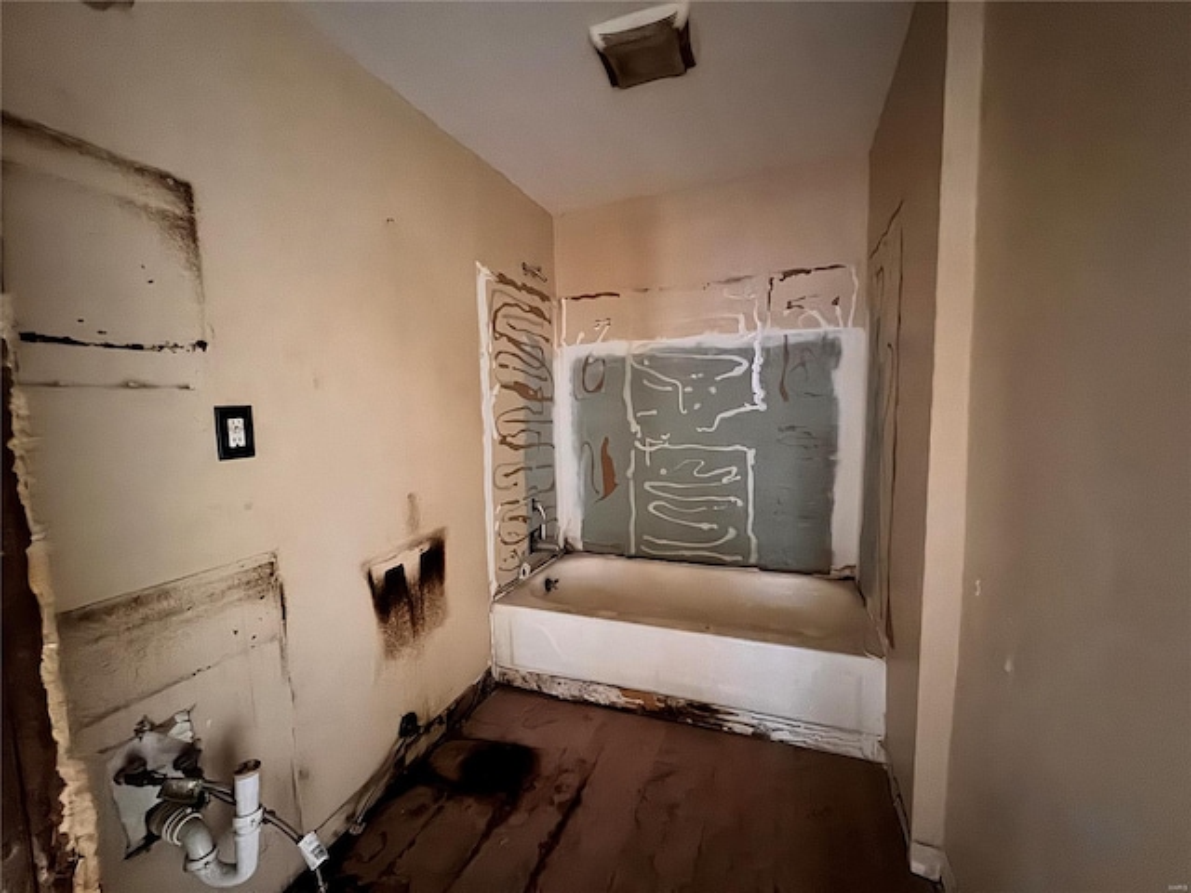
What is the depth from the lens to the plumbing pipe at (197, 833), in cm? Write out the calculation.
Opposite edges: (239, 765), (239, 885)
Physical span parallel to the image plane ≈ 24.6 cm
Apparent span = 885 - 765 = 120 px
Focal length ≈ 490 px
Depth = focal length · physical span / apparent span = 490 · 24.6 / 120 = 100.5 cm
